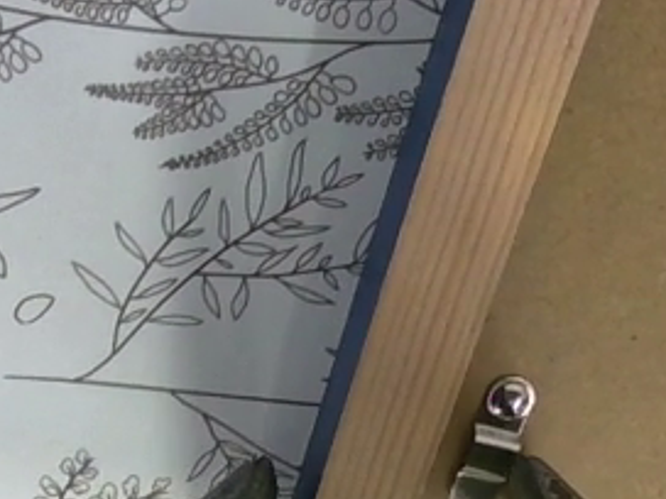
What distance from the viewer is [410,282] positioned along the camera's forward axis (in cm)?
13.2

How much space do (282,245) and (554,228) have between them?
4.0cm

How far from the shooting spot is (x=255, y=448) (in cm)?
15.2

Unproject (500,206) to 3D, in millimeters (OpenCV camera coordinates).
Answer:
(23, -6, 129)

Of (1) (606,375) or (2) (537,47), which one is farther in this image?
(1) (606,375)

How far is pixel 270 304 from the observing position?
0.146m

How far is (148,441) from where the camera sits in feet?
0.495

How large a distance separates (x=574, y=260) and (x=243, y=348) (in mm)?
51

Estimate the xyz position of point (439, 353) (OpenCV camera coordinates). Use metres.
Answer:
(0.015, 0.015, 0.134)

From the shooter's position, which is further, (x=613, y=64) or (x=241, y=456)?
(x=241, y=456)

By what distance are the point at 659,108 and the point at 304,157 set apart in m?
0.050

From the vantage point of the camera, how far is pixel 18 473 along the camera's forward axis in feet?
0.495

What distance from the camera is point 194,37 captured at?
5.28 inches

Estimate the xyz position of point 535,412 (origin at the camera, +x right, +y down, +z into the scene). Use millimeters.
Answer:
(32, 25, 147)

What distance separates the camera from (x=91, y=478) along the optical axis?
0.152m

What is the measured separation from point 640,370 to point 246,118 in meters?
0.071

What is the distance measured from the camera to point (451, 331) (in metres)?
0.134

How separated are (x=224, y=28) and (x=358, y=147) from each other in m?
0.024

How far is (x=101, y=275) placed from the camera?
5.62 inches

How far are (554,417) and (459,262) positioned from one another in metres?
0.034
